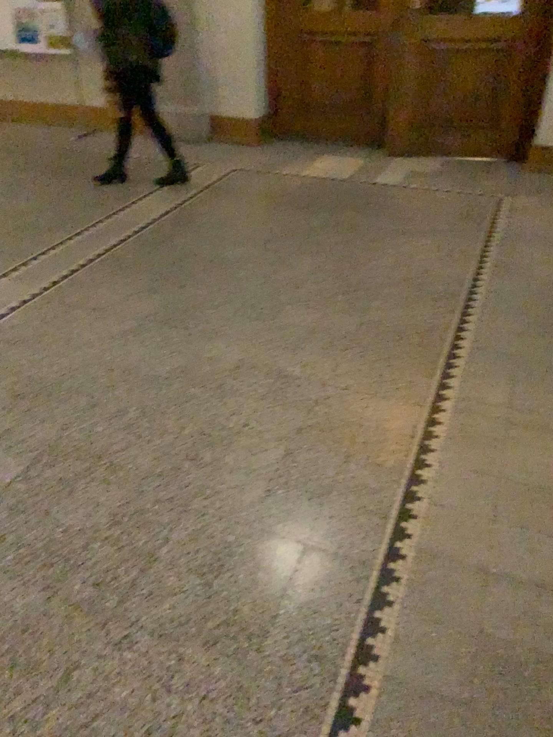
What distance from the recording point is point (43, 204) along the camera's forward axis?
4.40 meters

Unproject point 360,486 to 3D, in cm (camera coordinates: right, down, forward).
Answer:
(28, 41, 201)

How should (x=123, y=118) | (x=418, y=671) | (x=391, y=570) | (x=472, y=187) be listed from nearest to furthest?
(x=418, y=671) < (x=391, y=570) < (x=123, y=118) < (x=472, y=187)

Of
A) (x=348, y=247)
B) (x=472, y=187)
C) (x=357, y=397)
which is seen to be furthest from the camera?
(x=472, y=187)

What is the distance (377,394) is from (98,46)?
3311 mm

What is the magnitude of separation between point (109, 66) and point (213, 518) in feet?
11.4

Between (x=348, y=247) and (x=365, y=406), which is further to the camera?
(x=348, y=247)

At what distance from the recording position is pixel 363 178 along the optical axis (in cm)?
490

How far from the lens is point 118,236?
3889 mm

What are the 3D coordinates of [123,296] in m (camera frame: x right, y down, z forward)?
(-0.79, -0.33, 3.18)

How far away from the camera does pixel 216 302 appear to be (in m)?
3.12

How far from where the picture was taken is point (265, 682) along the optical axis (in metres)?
1.46

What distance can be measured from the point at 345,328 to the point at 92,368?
46.0 inches

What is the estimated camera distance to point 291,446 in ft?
7.15

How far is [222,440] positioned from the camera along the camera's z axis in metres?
2.21

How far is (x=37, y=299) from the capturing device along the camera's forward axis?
3.16 meters

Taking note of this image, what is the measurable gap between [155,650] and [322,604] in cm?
45

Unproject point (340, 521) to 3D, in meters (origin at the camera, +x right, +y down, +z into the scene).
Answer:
(0.20, 0.50, 1.88)

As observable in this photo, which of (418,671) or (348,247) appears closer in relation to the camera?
(418,671)

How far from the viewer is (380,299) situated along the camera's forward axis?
124 inches

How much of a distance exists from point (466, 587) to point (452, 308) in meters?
1.68

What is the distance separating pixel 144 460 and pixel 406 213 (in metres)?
2.85

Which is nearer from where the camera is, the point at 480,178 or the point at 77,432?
the point at 77,432
